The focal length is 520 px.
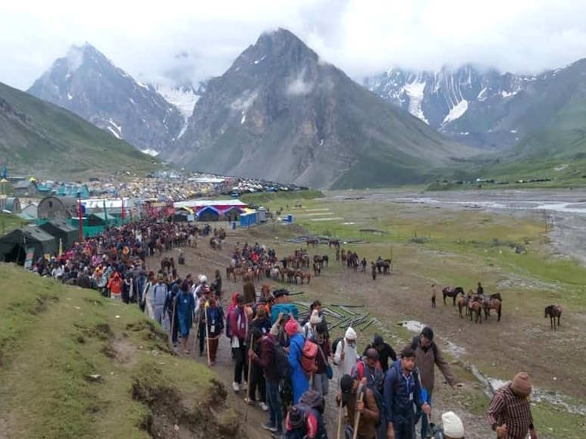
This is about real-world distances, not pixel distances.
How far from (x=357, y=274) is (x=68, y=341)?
32524 millimetres

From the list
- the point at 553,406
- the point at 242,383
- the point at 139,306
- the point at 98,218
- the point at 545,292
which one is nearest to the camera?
the point at 242,383

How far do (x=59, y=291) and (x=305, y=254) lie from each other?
3119 centimetres

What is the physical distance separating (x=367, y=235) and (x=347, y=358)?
59890 millimetres

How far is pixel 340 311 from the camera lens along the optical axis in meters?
28.0

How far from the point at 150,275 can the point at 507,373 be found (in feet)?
44.5

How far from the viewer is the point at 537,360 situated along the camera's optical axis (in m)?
20.6

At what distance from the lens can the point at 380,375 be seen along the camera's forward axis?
9511 millimetres

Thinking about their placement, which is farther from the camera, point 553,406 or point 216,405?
point 553,406

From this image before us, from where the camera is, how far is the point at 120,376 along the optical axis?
11.0 meters

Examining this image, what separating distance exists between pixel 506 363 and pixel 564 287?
676 inches

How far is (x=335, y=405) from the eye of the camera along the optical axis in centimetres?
1391

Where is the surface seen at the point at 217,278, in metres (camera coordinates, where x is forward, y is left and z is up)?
(26.62, 3.85, -3.02)

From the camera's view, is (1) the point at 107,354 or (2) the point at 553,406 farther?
(2) the point at 553,406

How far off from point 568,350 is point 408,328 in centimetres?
685

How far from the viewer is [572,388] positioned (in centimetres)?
1791

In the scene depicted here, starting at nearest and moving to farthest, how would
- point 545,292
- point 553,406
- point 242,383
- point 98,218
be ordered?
point 242,383
point 553,406
point 545,292
point 98,218

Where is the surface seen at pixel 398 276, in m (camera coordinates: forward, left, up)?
(40.89, -8.20, -4.46)

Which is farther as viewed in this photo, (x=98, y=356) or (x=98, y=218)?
(x=98, y=218)

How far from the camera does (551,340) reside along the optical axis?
2326 centimetres

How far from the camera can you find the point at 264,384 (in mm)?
12787

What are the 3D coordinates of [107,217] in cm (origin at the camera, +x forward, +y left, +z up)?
(6064, 2147, 21)

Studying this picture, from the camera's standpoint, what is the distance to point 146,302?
1849cm
